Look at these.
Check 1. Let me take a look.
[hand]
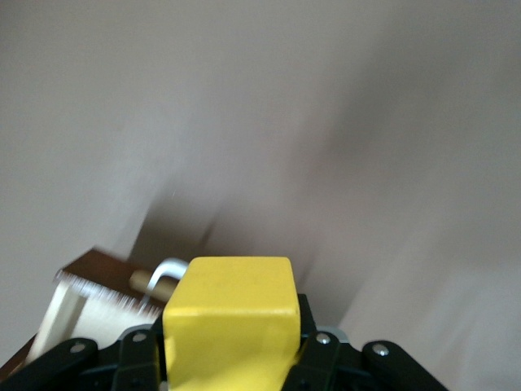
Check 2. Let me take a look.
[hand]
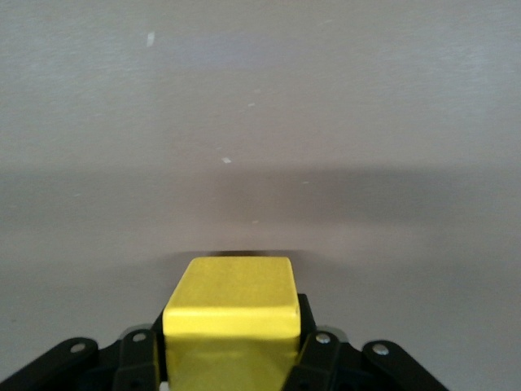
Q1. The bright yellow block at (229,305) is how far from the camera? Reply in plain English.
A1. Around 11.7 centimetres.

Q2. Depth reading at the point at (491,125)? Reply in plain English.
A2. That's 16.4 centimetres.

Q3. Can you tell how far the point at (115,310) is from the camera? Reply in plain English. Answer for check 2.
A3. About 18.1 centimetres from the camera.

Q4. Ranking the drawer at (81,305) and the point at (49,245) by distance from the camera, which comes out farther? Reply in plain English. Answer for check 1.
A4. The point at (49,245), it's more distant.

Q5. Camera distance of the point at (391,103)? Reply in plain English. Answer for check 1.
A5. Around 45.6 centimetres.

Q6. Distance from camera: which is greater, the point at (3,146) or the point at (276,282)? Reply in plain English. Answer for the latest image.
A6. That would be the point at (3,146).

